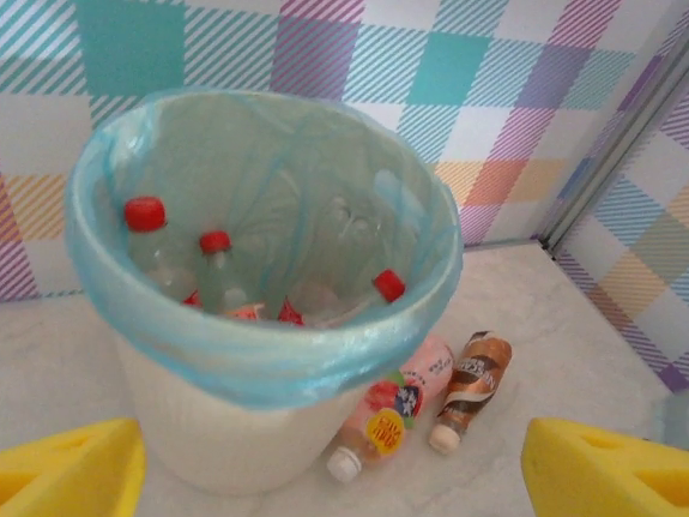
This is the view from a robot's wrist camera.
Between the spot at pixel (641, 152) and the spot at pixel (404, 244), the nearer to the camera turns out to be the spot at pixel (404, 244).
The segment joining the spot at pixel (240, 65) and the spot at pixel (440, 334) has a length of 43.4 centimeters.
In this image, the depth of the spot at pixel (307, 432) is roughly 36.0 centimeters.
